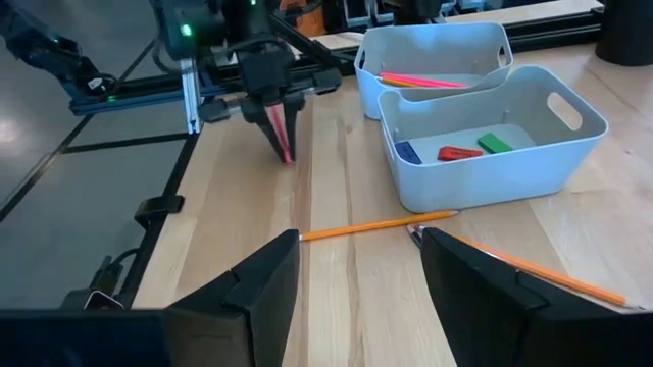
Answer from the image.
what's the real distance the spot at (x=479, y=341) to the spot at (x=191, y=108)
543 millimeters
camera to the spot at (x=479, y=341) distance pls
73 millimeters
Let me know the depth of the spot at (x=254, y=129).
509 millimeters
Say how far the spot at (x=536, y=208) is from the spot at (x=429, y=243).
306 millimeters
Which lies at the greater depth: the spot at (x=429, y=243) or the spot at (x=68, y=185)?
the spot at (x=68, y=185)
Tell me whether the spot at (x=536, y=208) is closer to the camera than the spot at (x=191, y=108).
yep
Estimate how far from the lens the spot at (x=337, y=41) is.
662 millimeters
